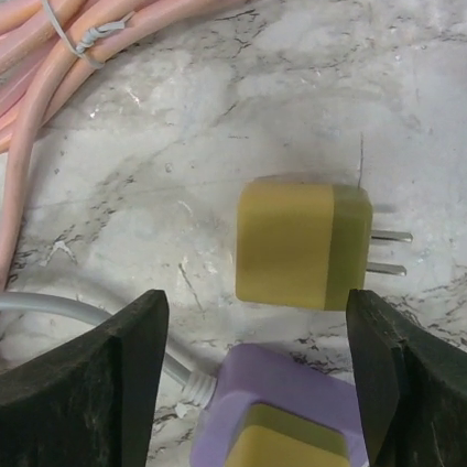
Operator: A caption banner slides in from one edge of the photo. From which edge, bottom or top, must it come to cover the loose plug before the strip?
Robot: top
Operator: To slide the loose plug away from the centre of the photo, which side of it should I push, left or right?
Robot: left
